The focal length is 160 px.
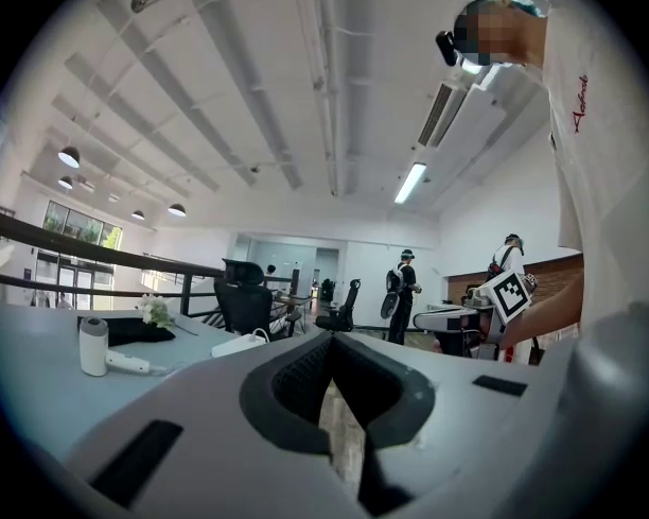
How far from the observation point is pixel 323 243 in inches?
213.33

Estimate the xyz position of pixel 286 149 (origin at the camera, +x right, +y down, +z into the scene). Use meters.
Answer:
(-0.849, -2.428, 3.035)

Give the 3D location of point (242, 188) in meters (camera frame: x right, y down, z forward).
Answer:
(-2.781, -2.368, 4.754)

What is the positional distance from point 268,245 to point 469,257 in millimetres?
6151

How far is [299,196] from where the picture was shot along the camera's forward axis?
4.46 metres

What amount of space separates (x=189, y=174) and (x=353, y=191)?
490.7 centimetres

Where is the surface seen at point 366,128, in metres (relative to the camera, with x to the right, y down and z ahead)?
(0.694, -2.198, 2.159)

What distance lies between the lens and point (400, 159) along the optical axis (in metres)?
2.62

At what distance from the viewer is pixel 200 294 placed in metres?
1.24

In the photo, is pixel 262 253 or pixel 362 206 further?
pixel 262 253

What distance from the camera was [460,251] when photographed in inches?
113.12

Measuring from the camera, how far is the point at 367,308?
12.372 feet

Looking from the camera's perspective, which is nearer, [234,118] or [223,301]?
[223,301]

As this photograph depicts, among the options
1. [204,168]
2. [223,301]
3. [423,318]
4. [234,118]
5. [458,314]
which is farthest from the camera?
[204,168]

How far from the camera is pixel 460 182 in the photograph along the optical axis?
8.101ft

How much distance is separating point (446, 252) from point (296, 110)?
4472 millimetres

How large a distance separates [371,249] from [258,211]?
3.51 meters

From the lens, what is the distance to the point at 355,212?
4.17 meters

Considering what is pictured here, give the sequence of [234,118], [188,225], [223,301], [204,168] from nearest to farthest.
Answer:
[223,301] → [234,118] → [204,168] → [188,225]

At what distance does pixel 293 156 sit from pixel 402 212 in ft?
10.45

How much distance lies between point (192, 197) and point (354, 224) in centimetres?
622.4

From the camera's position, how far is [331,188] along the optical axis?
3.91 m

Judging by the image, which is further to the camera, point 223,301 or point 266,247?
point 266,247
